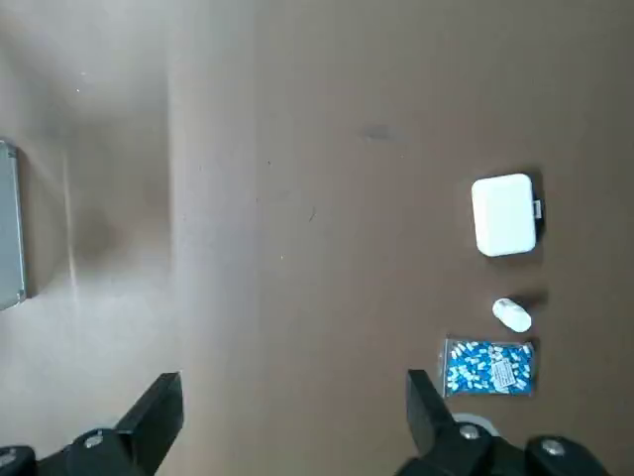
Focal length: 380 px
Input: i need the depth for the little white vial at (512, 314)
Output: 52.6 cm
Input: Pick the farther one: the spot at (28, 454) or the small white box at (503, 214).
Output: the small white box at (503, 214)
Input: Estimate the distance between the camera and the spot at (503, 277).
Output: 56.5 cm
